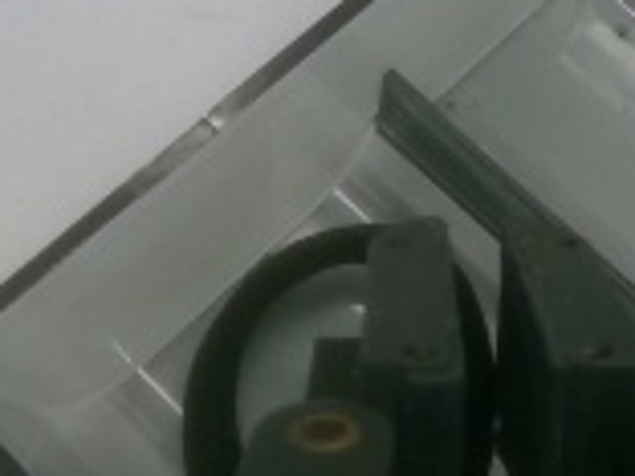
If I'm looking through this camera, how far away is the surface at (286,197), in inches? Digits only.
4.7
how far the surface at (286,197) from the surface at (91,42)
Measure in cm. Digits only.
4.8
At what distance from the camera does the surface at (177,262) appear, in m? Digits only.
0.107
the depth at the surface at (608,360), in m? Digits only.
0.069
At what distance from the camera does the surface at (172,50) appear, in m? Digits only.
0.143
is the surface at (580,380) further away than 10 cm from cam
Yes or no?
no
